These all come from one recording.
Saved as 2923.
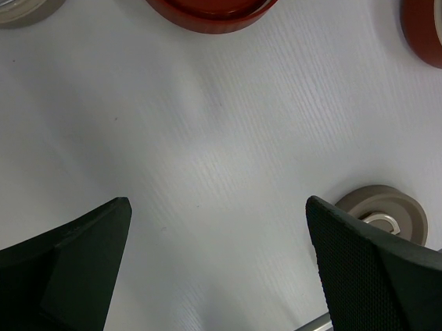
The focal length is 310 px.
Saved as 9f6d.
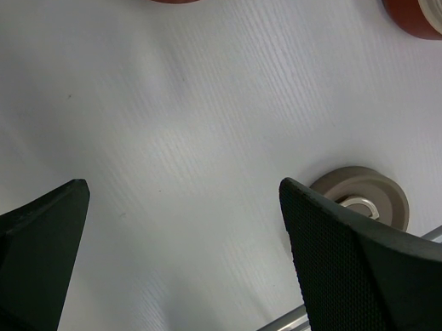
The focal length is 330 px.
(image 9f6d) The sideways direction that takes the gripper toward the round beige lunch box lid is right.
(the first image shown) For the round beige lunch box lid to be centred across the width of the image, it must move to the left.
